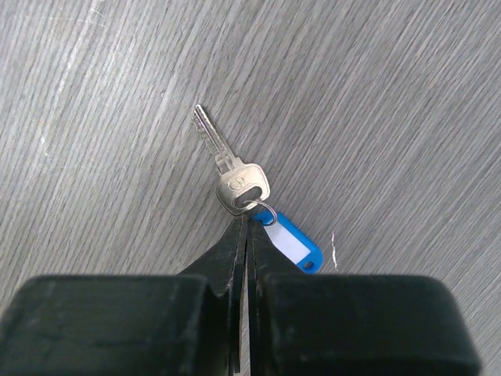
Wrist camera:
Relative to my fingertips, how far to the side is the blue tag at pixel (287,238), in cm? Right 2.1 cm.
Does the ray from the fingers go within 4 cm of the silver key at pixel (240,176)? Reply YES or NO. YES.
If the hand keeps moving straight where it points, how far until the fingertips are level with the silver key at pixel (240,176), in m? 0.013 m.
